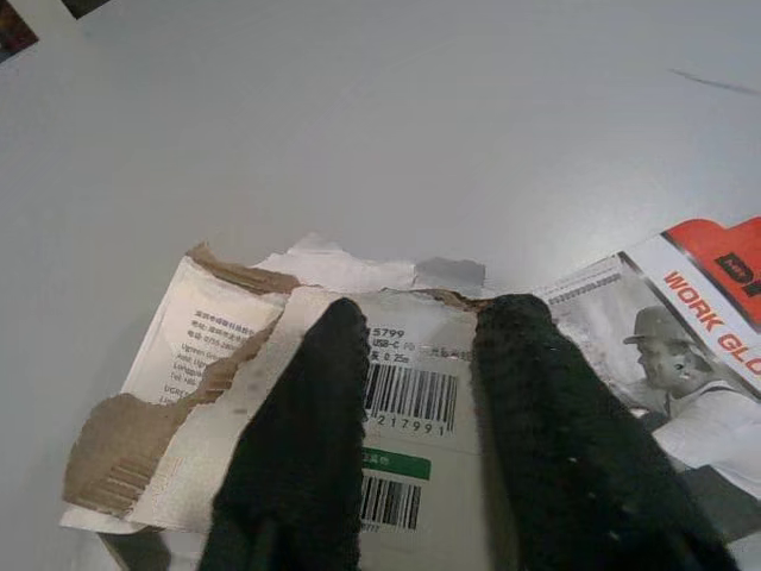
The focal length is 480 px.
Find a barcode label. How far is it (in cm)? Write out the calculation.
Position in the image: (423, 395)
Opposite edges: (408, 415), (416, 368)
Span in pixels = sqrt((416 - 408)^2 + (415 - 368)^2) = 48 px
True span ≈ 1.0 cm
Depth = focal length * true span / span in pixels = 480 * 1.0 / 48 = 10.0 cm
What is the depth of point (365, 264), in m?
0.160
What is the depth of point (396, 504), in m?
0.091
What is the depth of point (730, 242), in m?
0.121
